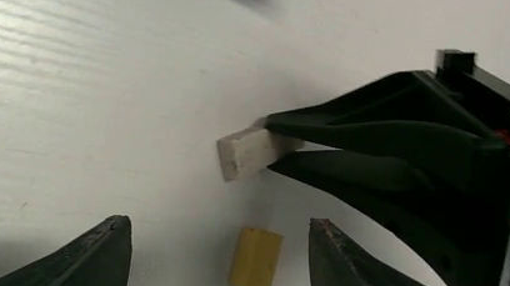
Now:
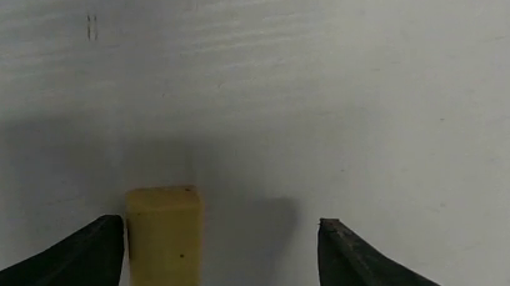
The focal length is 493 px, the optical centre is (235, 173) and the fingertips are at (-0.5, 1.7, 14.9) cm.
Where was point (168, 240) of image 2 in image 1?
[256, 259]
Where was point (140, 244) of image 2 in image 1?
[244, 259]
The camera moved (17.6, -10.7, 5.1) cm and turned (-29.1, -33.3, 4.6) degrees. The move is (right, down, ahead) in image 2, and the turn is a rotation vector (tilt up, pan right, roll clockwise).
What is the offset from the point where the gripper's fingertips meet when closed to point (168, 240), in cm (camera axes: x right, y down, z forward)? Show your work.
In image 1: (256, 259)
Lens distortion: small
With the camera's turn undone = (256, 259) rotated by (29.1, 33.3, -4.6) degrees = (605, -35)
Disparity in x = 605 - 168 = 437 px
Pixels from centre = 605 - 235 = 370 px
Depth = (focal length * move right - pixels from centre * move ahead) / disparity = (493 * 17.6 - 370 * 5.1) / 437 = (8676.8 - 1887) / 437 = 6789.8 / 437 = 15.5 cm
Right of the camera = (x - centre x) * depth / focal length = (168 - 235) * 15.5 / 493 = -2.1 cm
Down from the camera = (y - centre y) * depth / focal length = (240 - 173) * 15.5 / 493 = 2.1 cm
Offset = (right, down, depth) - fingertips = (-2.1, 2.1, 15.5) - (-0.5, 1.7, 14.9) = (-1.6, 0.4, 0.6) cm
Between the fingers? yes
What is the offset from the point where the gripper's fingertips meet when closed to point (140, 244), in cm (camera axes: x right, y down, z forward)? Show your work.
In image 1: (244, 259)
Lens distortion: small
With the camera's turn undone = (244, 259) rotated by (29.1, 33.3, -4.6) degrees = (586, -33)
Disparity in x = 586 - 140 = 446 px
Pixels from centre = 586 - 235 = 351 px
Depth = (focal length * move right - pixels from centre * move ahead) / disparity = (493 * 17.6 - 351 * 5.1) / 446 = (8676.8 - 1790.1) / 446 = 6886.7 / 446 = 15.4 cm
Right of the camera = (x - centre x) * depth / focal length = (140 - 235) * 15.4 / 493 = -3.0 cm
Down from the camera = (y - centre y) * depth / focal length = (244 - 173) * 15.4 / 493 = 2.2 cm
Offset = (right, down, depth) - fingertips = (-3.0, 2.2, 15.4) - (-0.5, 1.7, 14.9) = (-2.5, 0.5, 0.5) cm
Between the fingers? maybe
